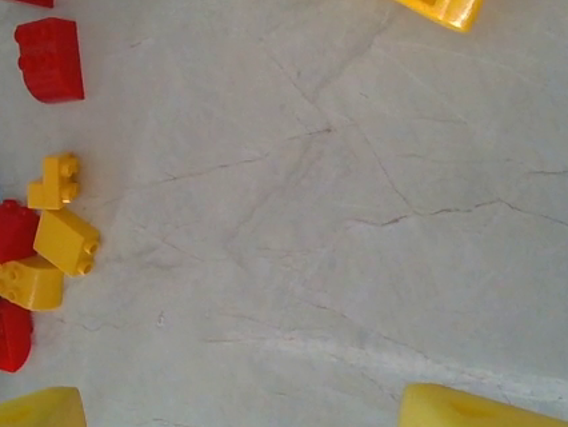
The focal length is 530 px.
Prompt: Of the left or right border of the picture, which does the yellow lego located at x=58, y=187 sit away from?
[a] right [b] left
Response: a

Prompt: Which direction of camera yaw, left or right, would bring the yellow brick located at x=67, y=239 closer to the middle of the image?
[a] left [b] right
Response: a

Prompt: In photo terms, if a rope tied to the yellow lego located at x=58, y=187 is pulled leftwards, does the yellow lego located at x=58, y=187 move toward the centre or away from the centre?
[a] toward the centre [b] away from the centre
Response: b

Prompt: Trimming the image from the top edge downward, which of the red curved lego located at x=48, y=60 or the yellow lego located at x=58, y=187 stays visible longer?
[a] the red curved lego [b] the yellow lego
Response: b

